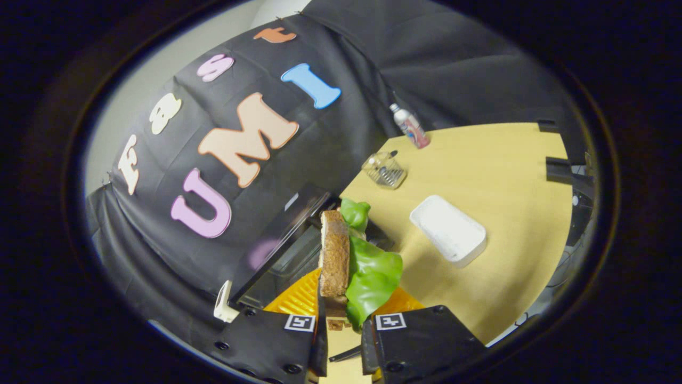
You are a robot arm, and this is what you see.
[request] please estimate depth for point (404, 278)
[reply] 263 mm.
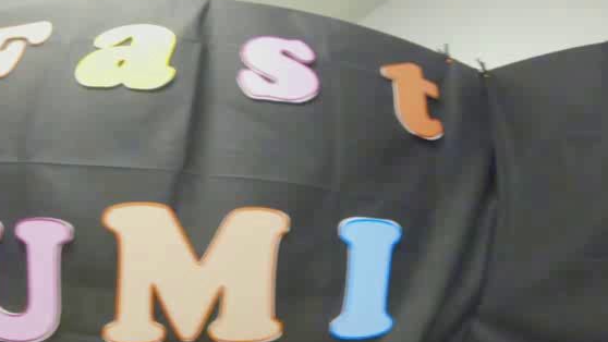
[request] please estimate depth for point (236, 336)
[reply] 606 mm.
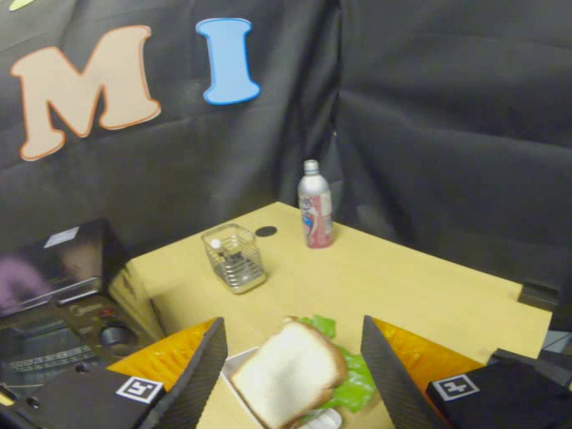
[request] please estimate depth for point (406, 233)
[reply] 883 mm.
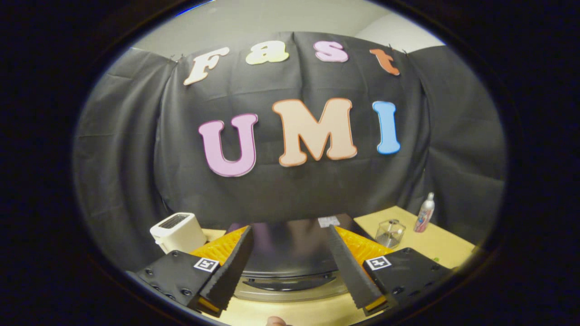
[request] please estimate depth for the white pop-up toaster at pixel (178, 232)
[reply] 318 mm.
